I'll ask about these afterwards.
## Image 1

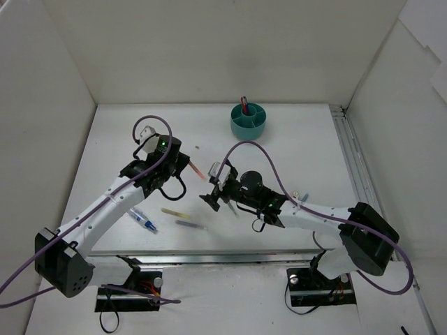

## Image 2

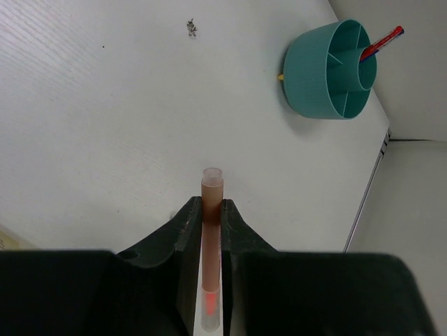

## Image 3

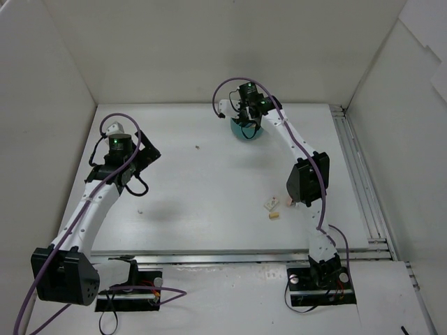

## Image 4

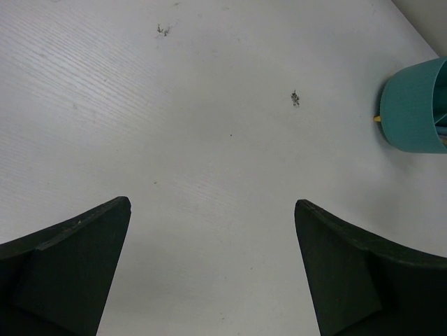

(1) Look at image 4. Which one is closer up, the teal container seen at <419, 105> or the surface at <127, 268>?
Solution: The surface at <127, 268>
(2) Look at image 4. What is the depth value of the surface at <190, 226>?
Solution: 329 mm
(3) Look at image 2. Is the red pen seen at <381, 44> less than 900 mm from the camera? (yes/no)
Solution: Yes
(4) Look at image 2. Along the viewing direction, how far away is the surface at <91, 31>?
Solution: 276 mm
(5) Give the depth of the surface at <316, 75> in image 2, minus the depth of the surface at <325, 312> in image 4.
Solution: 284 mm
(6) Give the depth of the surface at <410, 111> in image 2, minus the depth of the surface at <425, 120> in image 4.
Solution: 314 mm
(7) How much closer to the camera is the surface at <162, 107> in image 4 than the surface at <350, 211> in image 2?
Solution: 383 mm
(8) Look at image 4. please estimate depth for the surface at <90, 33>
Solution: 272 mm
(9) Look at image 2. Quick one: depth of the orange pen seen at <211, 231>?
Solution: 148 mm
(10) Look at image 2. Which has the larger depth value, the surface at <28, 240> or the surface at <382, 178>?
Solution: The surface at <382, 178>
